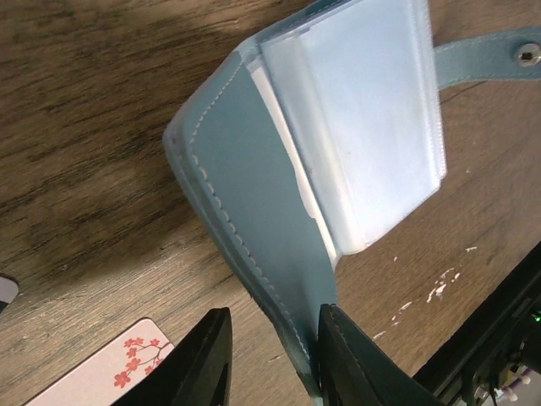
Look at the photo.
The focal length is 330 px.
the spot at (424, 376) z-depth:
274 mm.
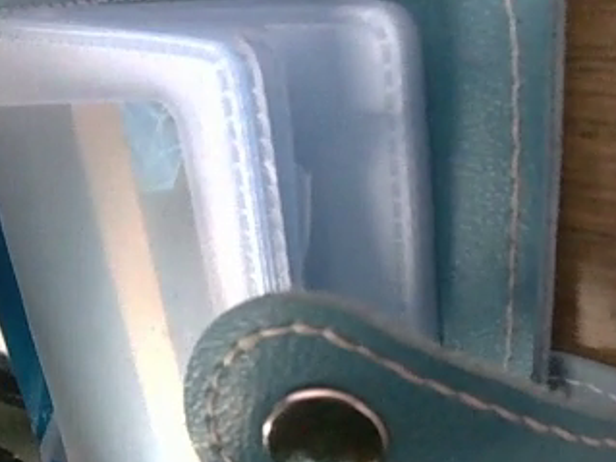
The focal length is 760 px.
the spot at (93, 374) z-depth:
101 mm.
